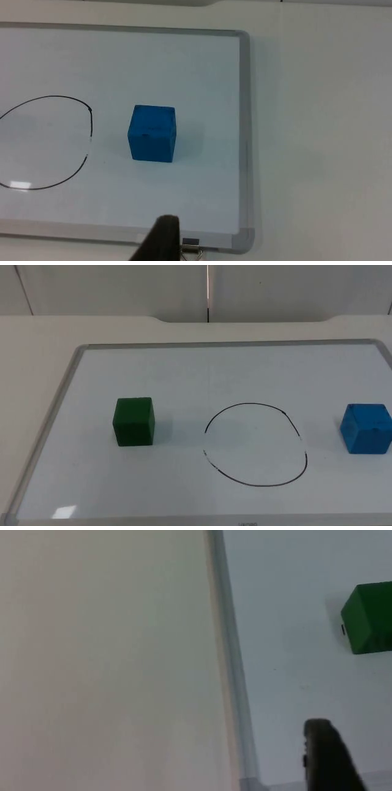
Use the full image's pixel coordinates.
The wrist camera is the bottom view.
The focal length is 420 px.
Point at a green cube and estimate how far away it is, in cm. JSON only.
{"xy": [381, 617], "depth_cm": 36.8}
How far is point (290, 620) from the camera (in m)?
0.42
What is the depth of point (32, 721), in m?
0.36
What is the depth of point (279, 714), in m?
0.38
